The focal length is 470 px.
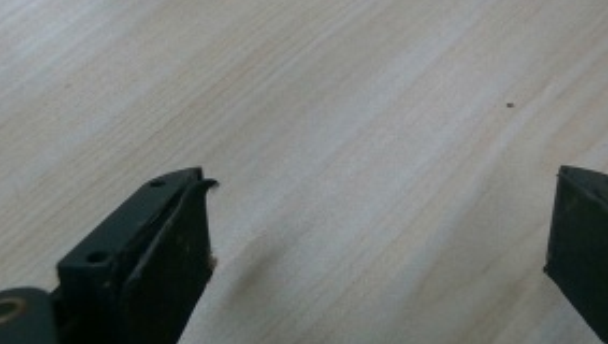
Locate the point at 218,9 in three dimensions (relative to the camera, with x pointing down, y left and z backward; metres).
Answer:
(-0.054, 0.028, -0.156)

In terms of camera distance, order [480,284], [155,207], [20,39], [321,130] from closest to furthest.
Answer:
[155,207] → [480,284] → [321,130] → [20,39]

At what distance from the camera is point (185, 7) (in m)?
0.158

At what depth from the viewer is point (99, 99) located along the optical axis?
149 mm

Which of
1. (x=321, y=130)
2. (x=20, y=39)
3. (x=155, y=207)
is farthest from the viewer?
(x=20, y=39)

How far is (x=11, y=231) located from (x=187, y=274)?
0.257 feet

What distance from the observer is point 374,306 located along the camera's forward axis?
0.388 ft

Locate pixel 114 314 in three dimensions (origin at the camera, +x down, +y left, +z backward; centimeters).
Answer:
(1.9, 2.5, -6.6)

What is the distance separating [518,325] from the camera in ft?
0.368

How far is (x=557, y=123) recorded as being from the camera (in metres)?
0.128

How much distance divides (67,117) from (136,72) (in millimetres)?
25

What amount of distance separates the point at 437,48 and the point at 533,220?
59 mm

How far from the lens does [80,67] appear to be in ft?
0.507

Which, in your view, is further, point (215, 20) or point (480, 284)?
point (215, 20)

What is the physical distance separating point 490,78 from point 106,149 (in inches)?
4.60

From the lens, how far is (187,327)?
0.401 feet

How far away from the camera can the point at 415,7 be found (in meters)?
0.148

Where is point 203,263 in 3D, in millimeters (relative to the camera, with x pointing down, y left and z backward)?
(19, 20, -98)

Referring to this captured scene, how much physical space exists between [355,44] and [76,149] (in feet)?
0.296

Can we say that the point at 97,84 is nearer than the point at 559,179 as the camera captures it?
No

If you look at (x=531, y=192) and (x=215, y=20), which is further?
(x=215, y=20)

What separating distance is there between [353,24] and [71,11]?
9.6 cm

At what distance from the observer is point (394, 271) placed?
121 millimetres
